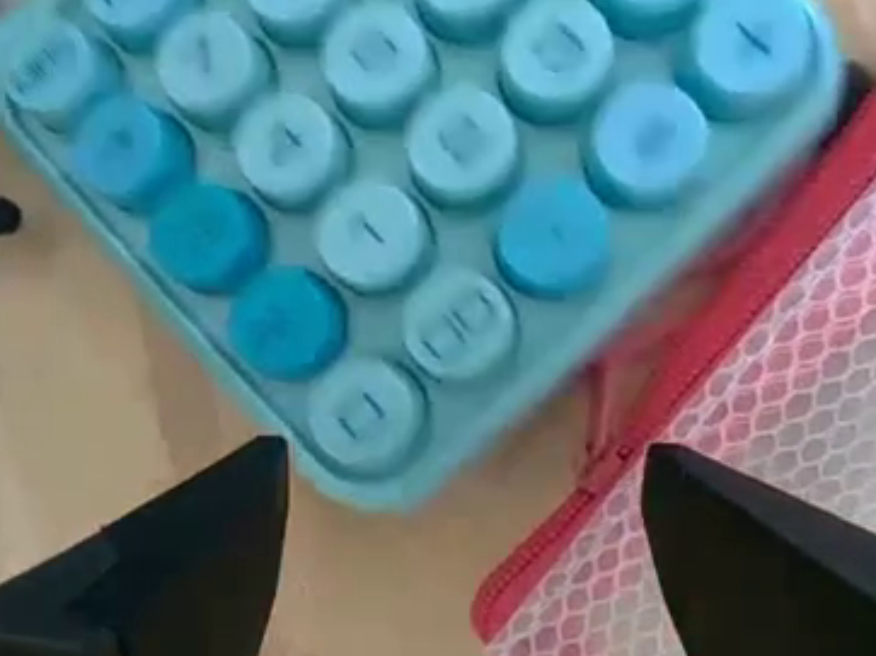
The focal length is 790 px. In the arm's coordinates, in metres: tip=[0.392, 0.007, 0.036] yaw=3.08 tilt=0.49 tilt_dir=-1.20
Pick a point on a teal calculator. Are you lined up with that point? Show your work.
Teal calculator: at (405, 119)
Spot straight below the gripper: (501, 459)
Error right in the picture: about -0.014 m
Error up in the picture: about 0.061 m
Picture right, in the arm's axes = (cos(yaw), sin(yaw)) = (cos(3.08), sin(3.08)) = (-0.998, 0.062)
Picture up, in the arm's axes = (-sin(yaw), cos(yaw)) = (-0.062, -0.998)
Move = error right * picture right + error up * picture up = -0.014 * (-0.998, 0.062) + 0.061 * (-0.062, -0.998) = (0.010, -0.062) m
Goal = tip + move = (0.392, 0.007) + (0.010, -0.062) = (0.402, -0.055) m
Distance to move = sqrt(0.010^2 + (-0.062)^2) = 0.063 m
Lined up (within 0.02 m)? 0.063 >= 0.02, so no
